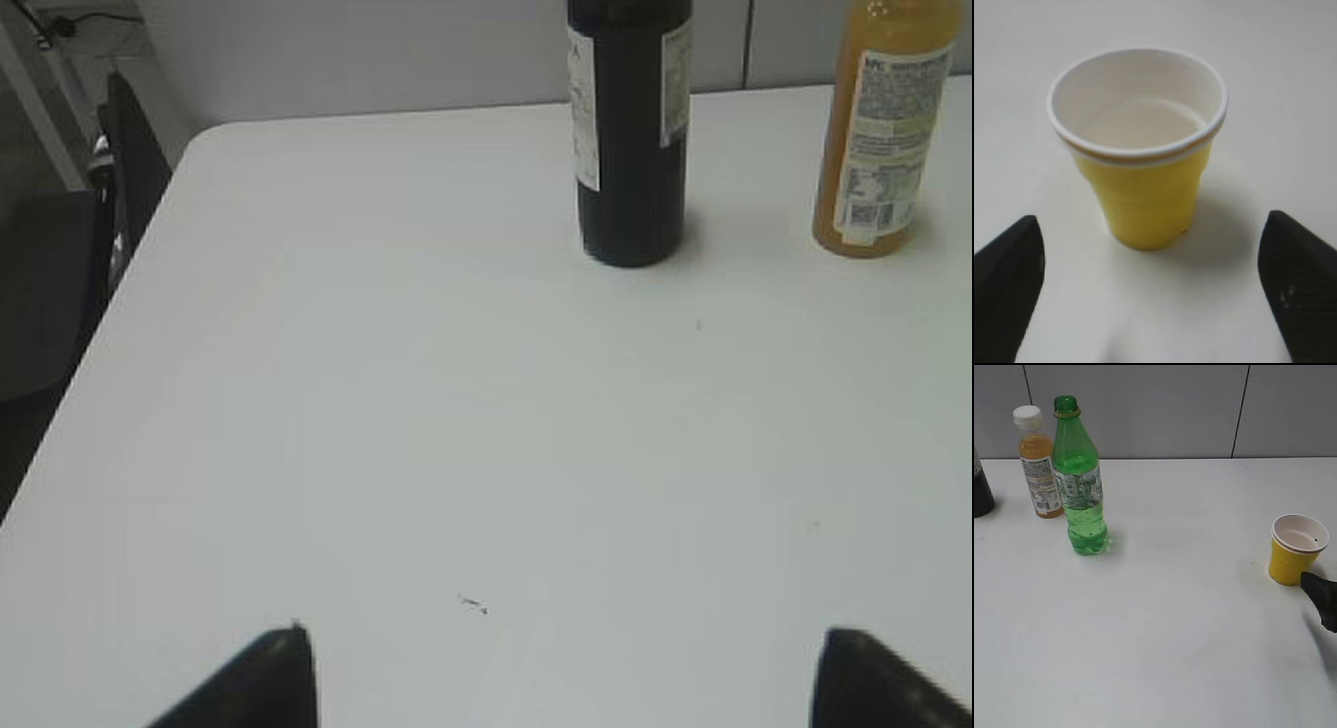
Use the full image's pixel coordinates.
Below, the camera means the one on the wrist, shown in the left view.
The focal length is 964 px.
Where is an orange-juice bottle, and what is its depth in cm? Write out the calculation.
Location: (882, 128)
Endpoints: (830, 111), (930, 135)
Span in the image = sqrt((930 - 830)**2 + (135 - 111)**2) = 103 px
Physical span ~ 4.8 cm
Depth = focal length * physical span / span in the image = 964 * 4.8 / 103 = 44.9 cm
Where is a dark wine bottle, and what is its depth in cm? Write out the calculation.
Location: (629, 128)
Endpoints: (571, 133), (686, 133)
Span in the image = 686 - 571 = 115 px
Physical span ~ 5.7 cm
Depth = focal length * physical span / span in the image = 964 * 5.7 / 115 = 47.8 cm
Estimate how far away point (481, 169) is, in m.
0.614
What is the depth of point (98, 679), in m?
0.386
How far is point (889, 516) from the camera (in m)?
0.404
